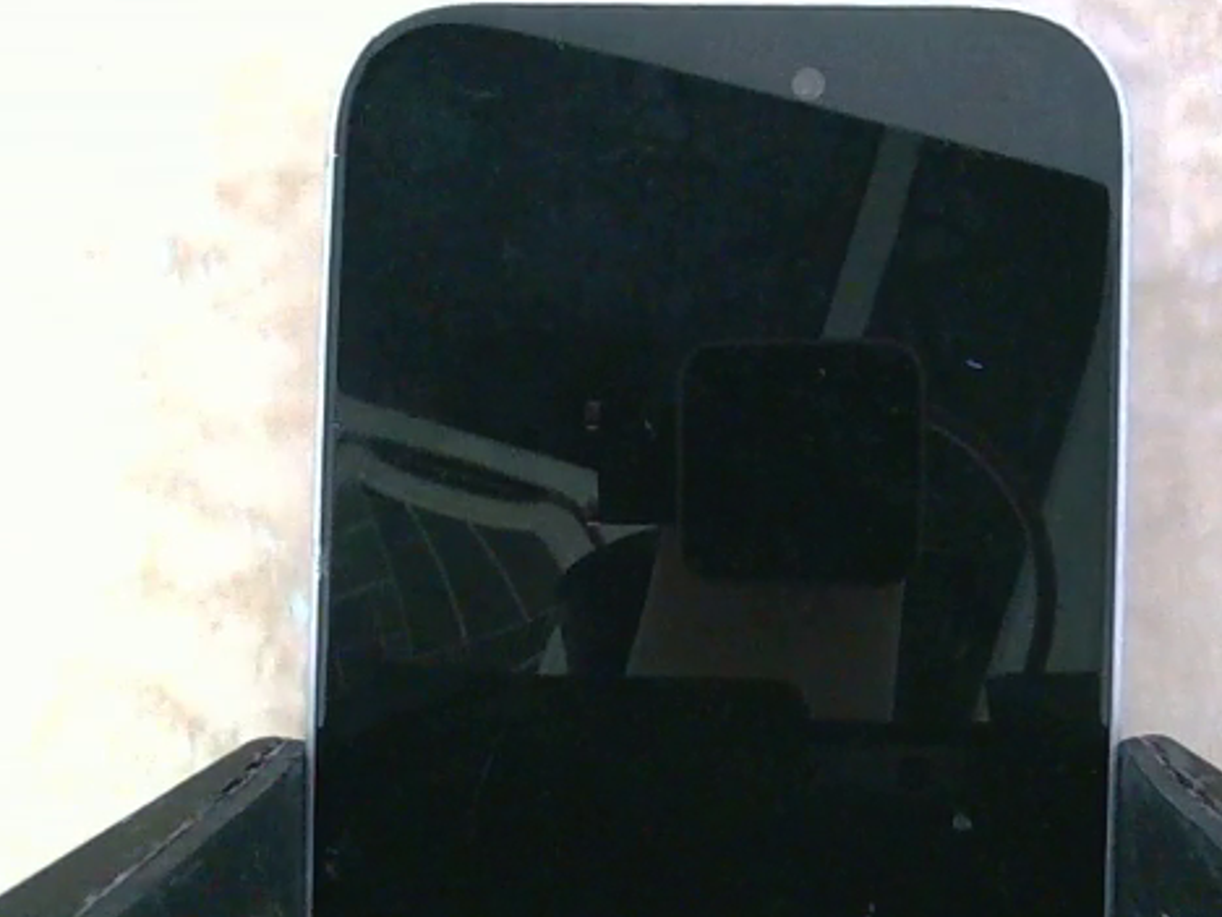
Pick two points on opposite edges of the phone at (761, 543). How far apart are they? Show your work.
Real size: about 7.2 cm
Opposite edges: (319, 532), (1115, 552)
Size in pixels = sqrt((1115 - 319)^2 + (552 - 532)^2) = 796 px
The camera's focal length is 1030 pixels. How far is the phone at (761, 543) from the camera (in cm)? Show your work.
Depth = focal length * real size / size in pixels = 1030 * 7.2 / 796 = 9.3 cm
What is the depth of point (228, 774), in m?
0.080
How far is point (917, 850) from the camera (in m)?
0.090
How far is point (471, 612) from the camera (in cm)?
9.2
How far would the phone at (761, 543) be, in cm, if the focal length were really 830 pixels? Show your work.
Depth = focal length * real size / size in pixels = 830 * 7.2 / 796 = 7.5 cm
